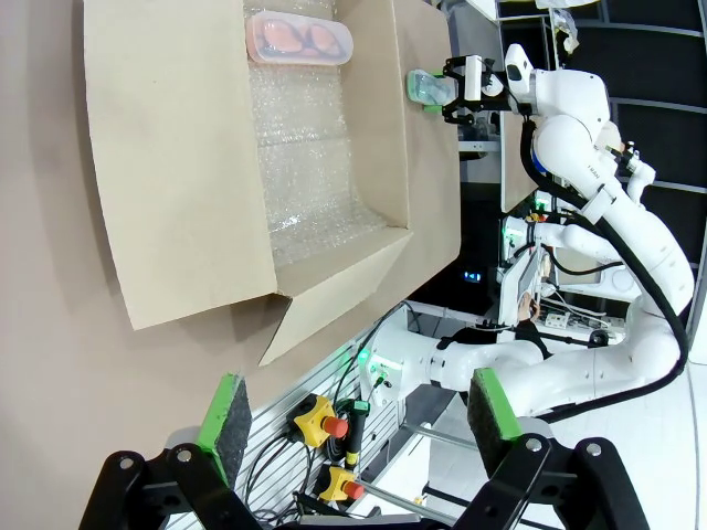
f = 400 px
What distance separates the bubble wrap at [305, 133] from the camera? Approximately 477 millimetres
Which of these two is further from the camera: the spot at [48, 192], the spot at [394, 226]? The spot at [394, 226]
Tell me the distance between the bubble wrap at [305, 133] and the spot at [432, 413]. Approximately 3556 millimetres
Farther one, the spot at [343, 186] or the spot at [660, 95]? The spot at [660, 95]
Q: distance between the spot at [48, 192] and the spot at [343, 186]? Approximately 378 millimetres
